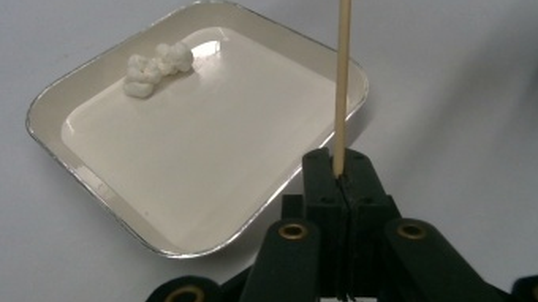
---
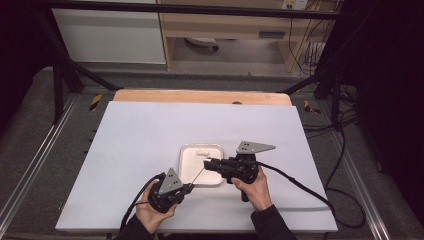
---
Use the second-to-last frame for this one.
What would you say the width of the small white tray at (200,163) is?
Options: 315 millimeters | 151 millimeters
151 millimeters
